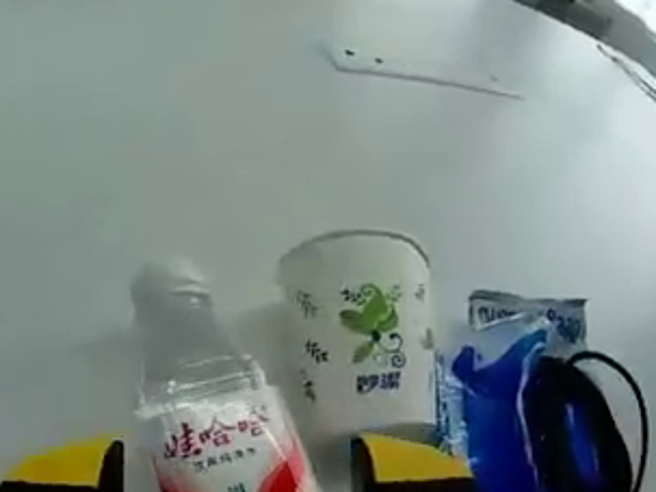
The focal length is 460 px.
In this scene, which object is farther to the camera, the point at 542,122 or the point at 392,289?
the point at 542,122

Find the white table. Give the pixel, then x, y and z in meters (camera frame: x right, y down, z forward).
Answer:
[76,118], at (-0.171, -0.090, 0.273)

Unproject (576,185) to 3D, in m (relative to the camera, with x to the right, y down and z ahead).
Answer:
(0.278, -0.064, 0.448)

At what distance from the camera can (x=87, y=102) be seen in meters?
0.286

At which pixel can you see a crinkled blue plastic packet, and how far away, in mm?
(501, 378), 212 mm

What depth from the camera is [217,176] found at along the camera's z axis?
277 mm

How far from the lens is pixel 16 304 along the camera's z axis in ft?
0.588

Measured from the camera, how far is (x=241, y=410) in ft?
0.444

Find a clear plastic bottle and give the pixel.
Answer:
(226, 482)

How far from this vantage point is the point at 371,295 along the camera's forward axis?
0.177 meters

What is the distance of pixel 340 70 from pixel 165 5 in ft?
0.681

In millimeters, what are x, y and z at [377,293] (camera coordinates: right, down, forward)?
(20, 18, 178)

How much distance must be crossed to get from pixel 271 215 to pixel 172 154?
0.078 m

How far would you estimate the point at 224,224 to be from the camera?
25.4 cm

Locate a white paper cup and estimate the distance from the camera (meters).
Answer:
[358, 334], 0.169 meters

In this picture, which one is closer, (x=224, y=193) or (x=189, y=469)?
(x=189, y=469)

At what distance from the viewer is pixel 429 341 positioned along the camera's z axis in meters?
0.183

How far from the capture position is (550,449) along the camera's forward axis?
186 millimetres

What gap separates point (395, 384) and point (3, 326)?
17.5 cm

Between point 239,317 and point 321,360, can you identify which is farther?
point 239,317

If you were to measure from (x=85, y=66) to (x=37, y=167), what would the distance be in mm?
132
